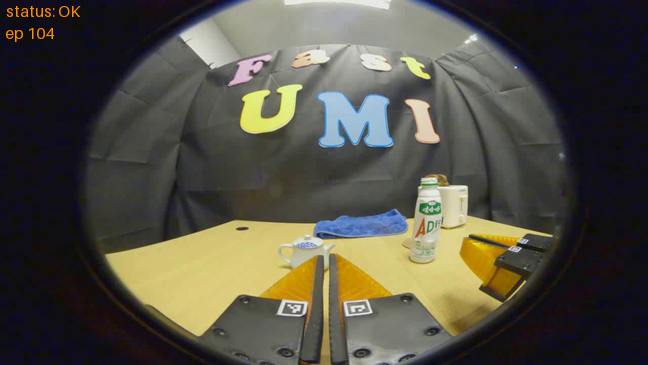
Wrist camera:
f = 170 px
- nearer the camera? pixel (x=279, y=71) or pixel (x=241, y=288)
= pixel (x=241, y=288)
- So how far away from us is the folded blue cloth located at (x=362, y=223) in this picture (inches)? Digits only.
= 22.9
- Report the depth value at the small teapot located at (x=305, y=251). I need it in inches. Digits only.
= 11.8
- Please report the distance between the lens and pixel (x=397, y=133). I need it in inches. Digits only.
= 28.5
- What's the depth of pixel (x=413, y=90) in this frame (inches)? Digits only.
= 27.7
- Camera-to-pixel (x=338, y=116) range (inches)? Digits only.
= 28.2
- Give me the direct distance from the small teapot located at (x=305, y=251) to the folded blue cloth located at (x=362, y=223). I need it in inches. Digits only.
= 13.1
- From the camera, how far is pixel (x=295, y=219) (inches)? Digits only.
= 29.7
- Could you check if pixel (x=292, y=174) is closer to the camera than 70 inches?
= Yes.
